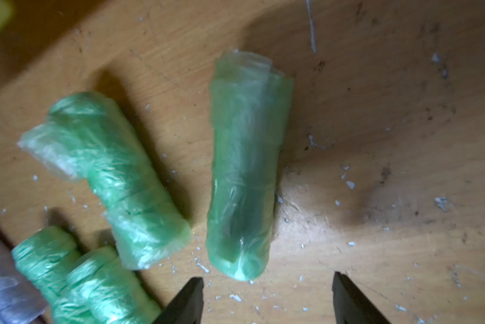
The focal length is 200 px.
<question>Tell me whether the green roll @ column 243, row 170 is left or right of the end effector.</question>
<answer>The answer is left.</answer>
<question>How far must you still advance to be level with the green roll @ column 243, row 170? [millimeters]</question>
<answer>20 mm in the pointing direction.</answer>
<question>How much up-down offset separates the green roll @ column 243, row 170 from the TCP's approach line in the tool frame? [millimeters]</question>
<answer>You need 48 mm up.</answer>
